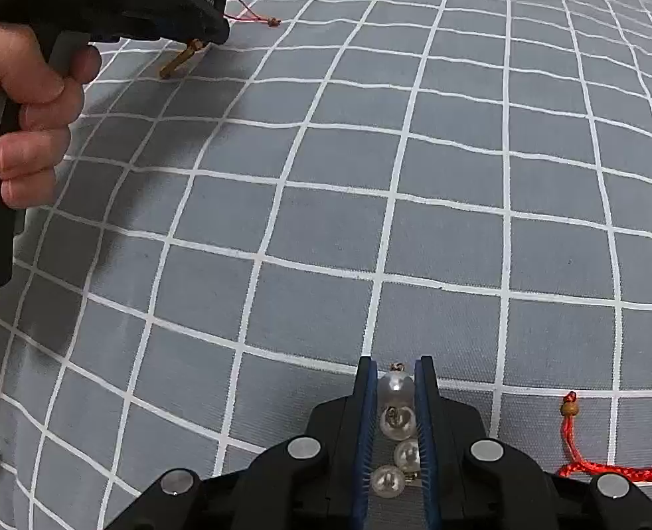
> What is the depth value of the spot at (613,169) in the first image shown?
Roughly 16.3 cm.
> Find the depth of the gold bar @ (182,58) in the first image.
Roughly 23.7 cm.
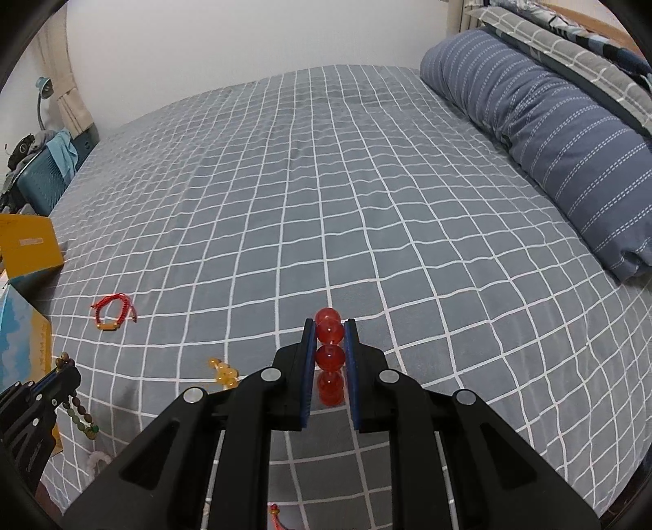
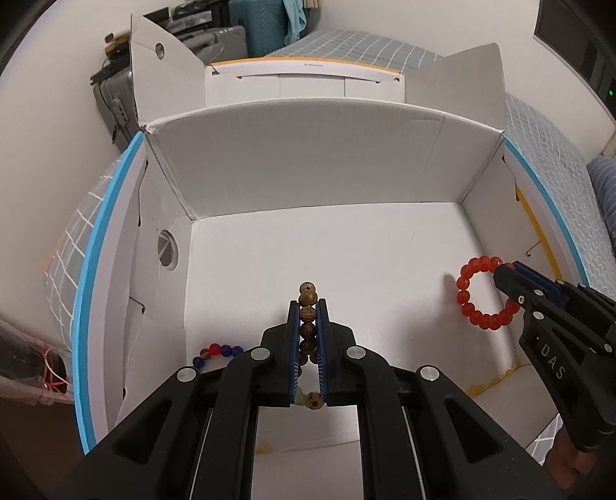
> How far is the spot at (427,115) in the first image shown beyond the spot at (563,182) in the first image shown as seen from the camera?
Roughly 2.7 cm.
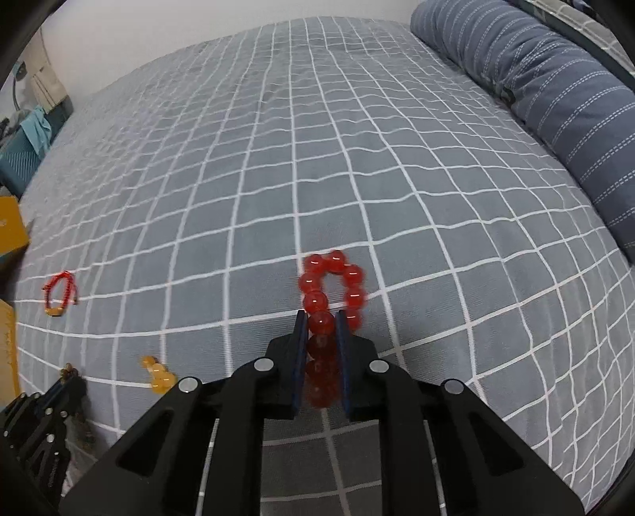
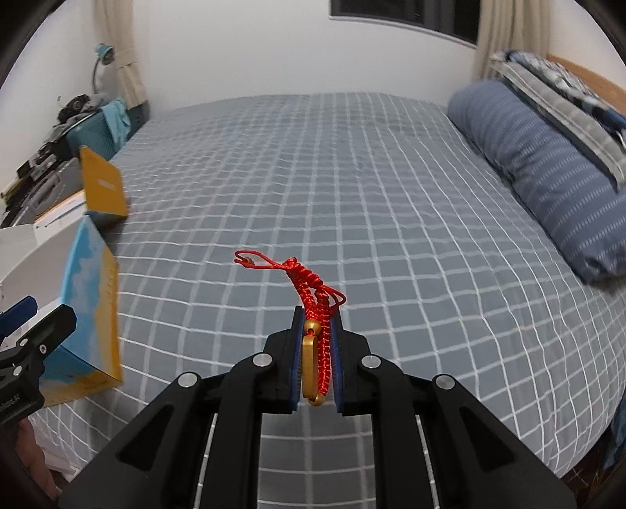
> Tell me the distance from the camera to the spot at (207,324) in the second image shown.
Roughly 21.9 cm.
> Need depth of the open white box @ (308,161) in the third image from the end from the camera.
Roughly 18.5 cm.
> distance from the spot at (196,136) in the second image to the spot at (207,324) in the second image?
Roughly 60.6 cm.
